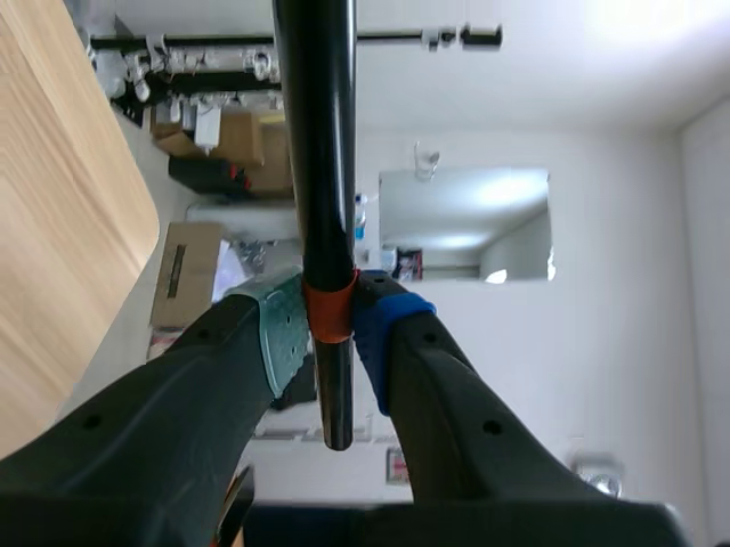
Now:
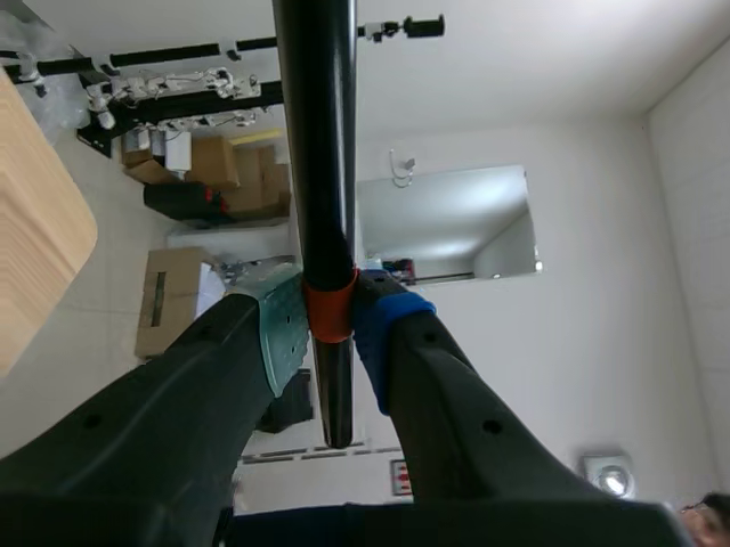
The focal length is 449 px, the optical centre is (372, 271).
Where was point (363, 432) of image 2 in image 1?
[363, 418]
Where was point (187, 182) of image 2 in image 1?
[213, 158]
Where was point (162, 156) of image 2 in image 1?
[192, 130]
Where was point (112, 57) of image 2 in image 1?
[166, 39]
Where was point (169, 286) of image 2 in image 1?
[187, 260]
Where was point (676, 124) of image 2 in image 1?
[708, 144]
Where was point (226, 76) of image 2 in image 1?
[265, 59]
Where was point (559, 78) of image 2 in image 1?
[596, 86]
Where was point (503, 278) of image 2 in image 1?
[513, 280]
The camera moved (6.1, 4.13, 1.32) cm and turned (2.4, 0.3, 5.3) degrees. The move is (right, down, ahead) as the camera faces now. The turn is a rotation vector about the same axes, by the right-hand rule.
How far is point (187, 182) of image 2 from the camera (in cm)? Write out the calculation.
In image 1: (213, 158)
Lens distortion: small
Corrected for the turn = (213, 158) rotated by (-2.4, -0.3, -5.3) degrees = (203, 193)
Parallax in x = 203 − 187 = 16 px
Pixels from centre = 203 − 372 = -169 px
Depth = (focal length × move right − pixels from centre × move ahead) ÷ parallax = (449 × 6.1 − (-169) × 1.32) ÷ 16 = (2738.9 − (-223.08)) ÷ 16 = 2961.98 ÷ 16 = 185.1 cm
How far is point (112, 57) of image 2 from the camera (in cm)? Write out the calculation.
In image 1: (166, 39)
Lens distortion: small
Corrected for the turn = (166, 39) rotated by (-2.4, -0.3, -5.3) degrees = (148, 81)
Parallax in x = 148 − 112 = 36 px
Pixels from centre = 148 − 372 = -224 px
Depth = (focal length × move right − pixels from centre × move ahead) ÷ parallax = (449 × 6.1 − (-224) × 1.32) ÷ 36 = (2738.9 − (-295.68)) ÷ 36 = 3034.58 ÷ 36 = 84.3 cm
